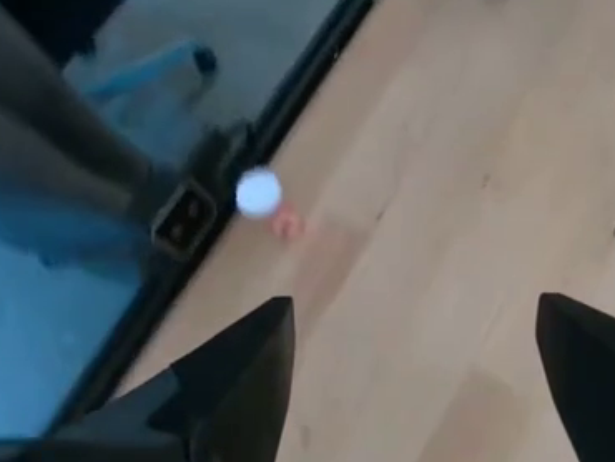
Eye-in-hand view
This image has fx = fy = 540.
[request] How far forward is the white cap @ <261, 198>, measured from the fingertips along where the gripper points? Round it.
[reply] 21 cm
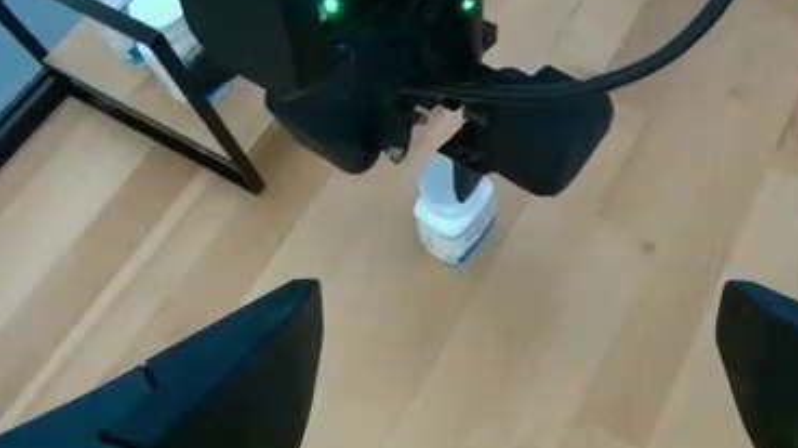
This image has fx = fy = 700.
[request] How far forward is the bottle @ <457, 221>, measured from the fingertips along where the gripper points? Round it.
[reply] 31 cm
